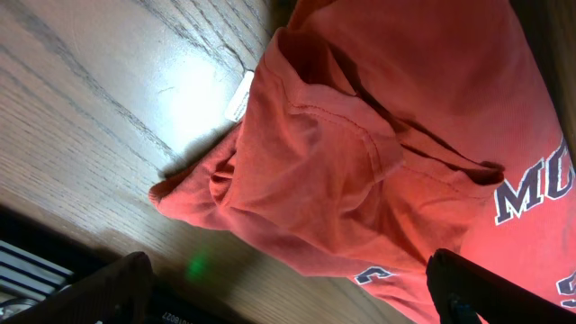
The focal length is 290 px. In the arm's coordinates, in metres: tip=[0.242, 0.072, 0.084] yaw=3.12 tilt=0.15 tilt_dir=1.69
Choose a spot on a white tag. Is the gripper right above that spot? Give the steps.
White tag: at (235, 112)
Spot straight below the gripper: (286, 145)
Error right in the picture ≈ -0.029 m
Error up in the picture ≈ 0.010 m
Picture right, in the arm's axes = (cos(yaw), sin(yaw)) = (cos(3.12), sin(3.12)) = (-1.000, 0.022)
Picture up, in the arm's axes = (-sin(yaw), cos(yaw)) = (-0.022, -1.000)
Move = error right × picture right + error up × picture up = -0.029 × (-1.000, 0.022) + 0.010 × (-0.022, -1.000) = (0.029, -0.011) m
New position = tip + move = (0.242, 0.072) + (0.029, -0.011) = (0.271, 0.061) m
Length of the move = √(0.029² + (-0.011)²) = 0.031 m
Lined up (within 0.02 m)? 0.031 ≥ 0.02, so no
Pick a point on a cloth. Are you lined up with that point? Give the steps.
Cloth: at (392, 158)
Spot straight below the gripper: (286, 145)
Error right in the picture ≈ 0.058 m
Error up in the picture ≈ -0.007 m
Picture right, in the arm's axes = (cos(yaw), sin(yaw)) = (cos(3.12), sin(3.12)) = (-1.000, 0.022)
Picture up, in the arm's axes = (-sin(yaw), cos(yaw)) = (-0.022, -1.000)
Move = error right × picture right + error up × picture up = 0.058 × (-1.000, 0.022) + (-0.007) × (-0.022, -1.000) = (-0.058, 0.008) m
New position = tip + move = (0.242, 0.072) + (-0.058, 0.008) = (0.184, 0.080) m
Length of the move = √((-0.058)² + 0.008²) = 0.059 m
Lined up (within 0.02 m)? 0.059 ≥ 0.02, so no
